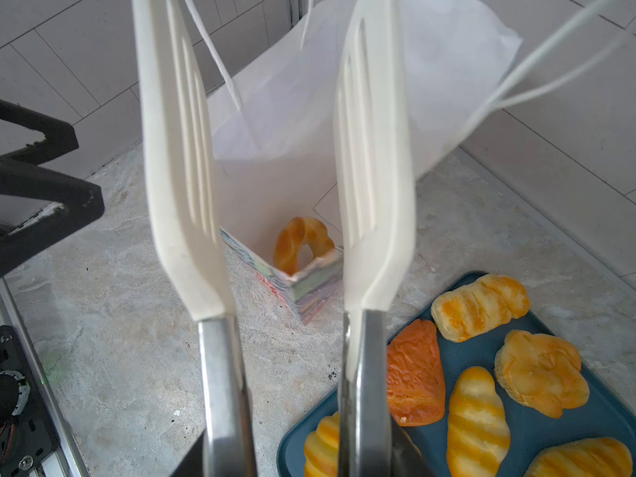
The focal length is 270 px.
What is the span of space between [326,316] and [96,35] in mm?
533

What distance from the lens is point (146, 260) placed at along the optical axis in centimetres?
41.3

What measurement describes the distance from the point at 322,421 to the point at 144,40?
369 mm

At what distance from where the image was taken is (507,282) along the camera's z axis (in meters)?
0.36

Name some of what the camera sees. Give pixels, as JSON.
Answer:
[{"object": "ring doughnut", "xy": [301, 239]}]

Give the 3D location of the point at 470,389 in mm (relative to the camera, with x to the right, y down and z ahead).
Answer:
(180, 170, 325)

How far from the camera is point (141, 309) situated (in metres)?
0.39

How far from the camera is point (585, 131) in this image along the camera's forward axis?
37.2cm

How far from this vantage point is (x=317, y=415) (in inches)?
13.33

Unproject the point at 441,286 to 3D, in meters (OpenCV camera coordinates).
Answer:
(0.177, 0.069, 0.404)

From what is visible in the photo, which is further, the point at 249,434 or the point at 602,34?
the point at 602,34

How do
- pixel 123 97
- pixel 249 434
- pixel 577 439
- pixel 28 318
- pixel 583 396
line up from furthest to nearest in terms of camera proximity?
pixel 123 97 → pixel 28 318 → pixel 577 439 → pixel 583 396 → pixel 249 434

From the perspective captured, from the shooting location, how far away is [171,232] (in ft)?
0.18

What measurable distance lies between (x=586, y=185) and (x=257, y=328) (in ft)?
1.61

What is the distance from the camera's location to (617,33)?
0.31 m

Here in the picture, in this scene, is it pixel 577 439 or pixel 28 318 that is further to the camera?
pixel 28 318

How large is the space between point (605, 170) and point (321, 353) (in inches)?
16.79

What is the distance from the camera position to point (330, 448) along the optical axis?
292mm
